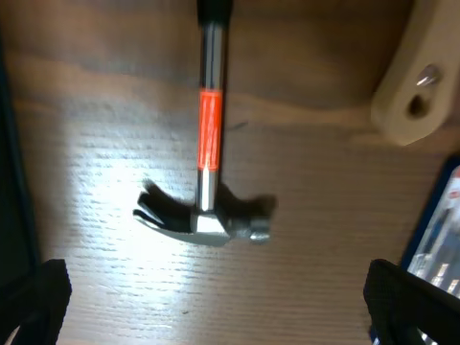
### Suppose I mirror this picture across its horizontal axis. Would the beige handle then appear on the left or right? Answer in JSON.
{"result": "right"}

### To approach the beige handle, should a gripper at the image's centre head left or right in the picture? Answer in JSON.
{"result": "right"}

